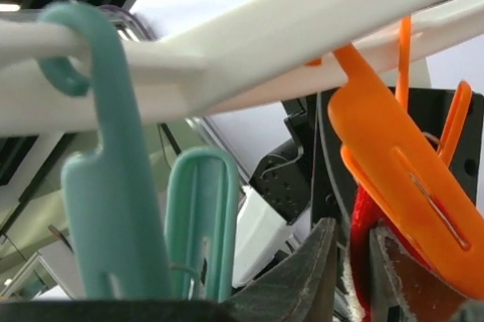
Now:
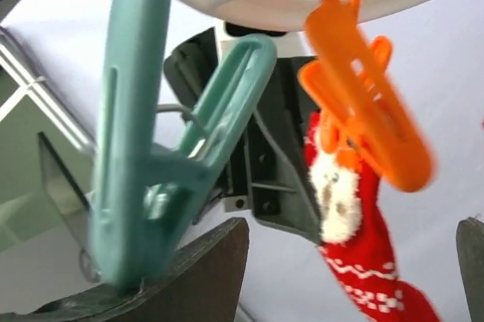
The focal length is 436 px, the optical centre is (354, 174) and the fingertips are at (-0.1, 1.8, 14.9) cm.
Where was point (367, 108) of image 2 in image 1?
[419, 206]
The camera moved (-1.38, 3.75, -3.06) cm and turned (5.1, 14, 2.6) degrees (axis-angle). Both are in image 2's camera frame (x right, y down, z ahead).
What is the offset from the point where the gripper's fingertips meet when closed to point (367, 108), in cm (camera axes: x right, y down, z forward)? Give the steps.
Match in image 1: (419, 206)
Lens distortion: small
With the camera's turn undone = (419, 206) rotated by (-5.1, -14, -2.6) degrees = (314, 245)
Shift in y = 245 − 108 = 137 px
Pixels from centre = 245 − 174 = 71 px
Depth = (focal length × move down − pixels from centre × move ahead) / shift = (436 × 3.75 − 71 × (-3.06)) / 137 = (1635 − (-217.26)) / 137 = 1852.26 / 137 = 13.5 cm
Right of the camera = (x − centre x) × depth / focal length = (367 − 354) × 13.5 / 436 = 0.4 cm
Down from the camera = (y − centre y) × depth / focal length = (108 − 174) × 13.5 / 436 = -2.0 cm
Offset = (right, down, depth) − fingertips = (0.4, -2.0, 13.5) − (-0.1, 1.8, 14.9) = (0.5, -3.8, -1.4) cm
If I closed now, would that point be between the fingertips? no
